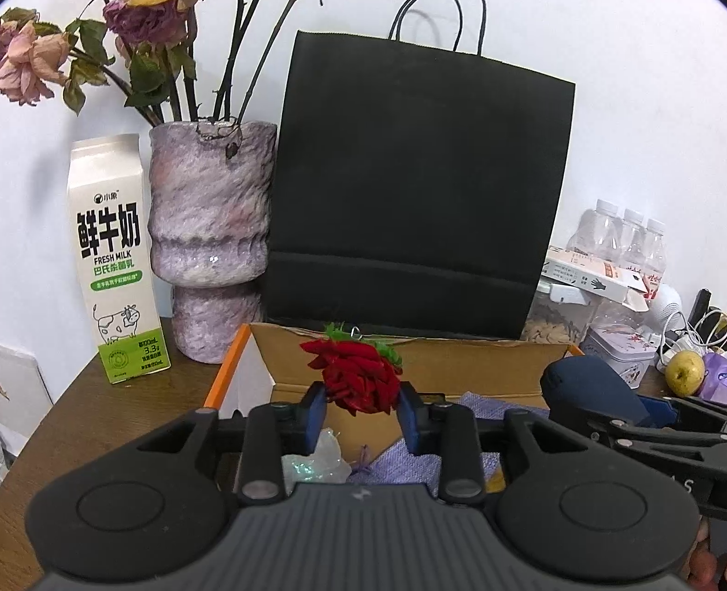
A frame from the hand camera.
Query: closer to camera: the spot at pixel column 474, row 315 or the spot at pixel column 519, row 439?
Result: the spot at pixel column 519, row 439
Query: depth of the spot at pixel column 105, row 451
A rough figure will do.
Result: 20 centimetres
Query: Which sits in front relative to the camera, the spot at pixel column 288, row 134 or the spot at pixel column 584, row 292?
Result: the spot at pixel column 288, row 134
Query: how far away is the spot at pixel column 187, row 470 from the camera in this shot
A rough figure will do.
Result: 6 centimetres
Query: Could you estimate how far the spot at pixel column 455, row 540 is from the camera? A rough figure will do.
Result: 4 centimetres
